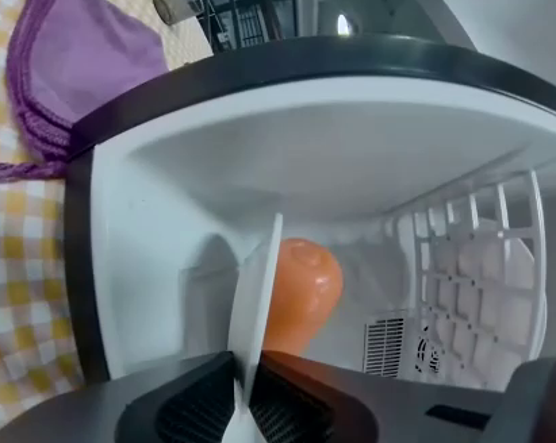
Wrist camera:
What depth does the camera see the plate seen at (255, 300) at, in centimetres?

9.2

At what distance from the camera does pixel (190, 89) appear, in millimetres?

58

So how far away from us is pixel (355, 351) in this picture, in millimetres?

219

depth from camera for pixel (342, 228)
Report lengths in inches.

9.3

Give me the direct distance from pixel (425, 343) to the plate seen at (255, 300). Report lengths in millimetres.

253

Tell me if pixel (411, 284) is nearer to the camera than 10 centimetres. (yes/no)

no

